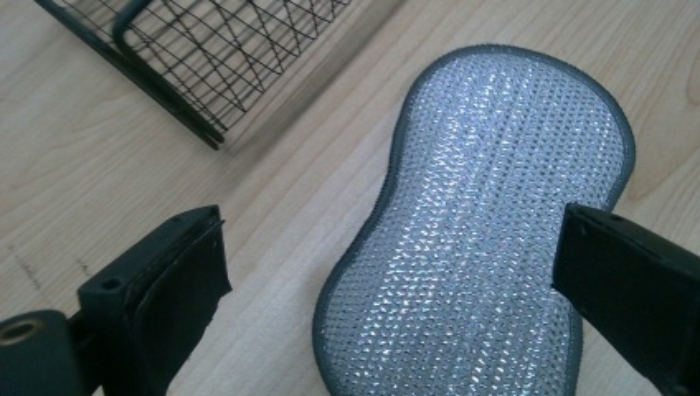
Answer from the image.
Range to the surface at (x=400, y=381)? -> 5.3 inches
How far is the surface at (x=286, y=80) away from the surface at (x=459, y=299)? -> 5.3 inches
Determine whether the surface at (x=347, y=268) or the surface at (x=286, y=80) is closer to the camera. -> the surface at (x=347, y=268)
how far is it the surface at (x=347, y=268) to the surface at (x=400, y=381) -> 1.9 inches
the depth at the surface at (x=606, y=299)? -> 3.0 inches
